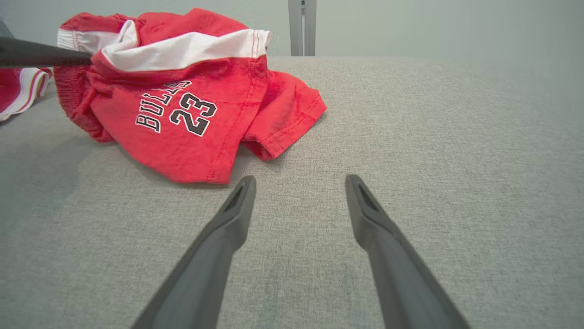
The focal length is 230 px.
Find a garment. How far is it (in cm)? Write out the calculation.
Pixel: (182, 92)
Edge pixels: (58, 92), (322, 99)
Size in pixels = √((322 - 58)² + (99 - 92)²) = 264 px
Real size ≈ 26.4 cm
Depth = focal length × real size / size in pixels = 230 × 26.4 / 264 = 23.0 cm
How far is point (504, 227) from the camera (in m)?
0.161
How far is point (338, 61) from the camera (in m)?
0.378
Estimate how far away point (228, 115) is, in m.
0.208
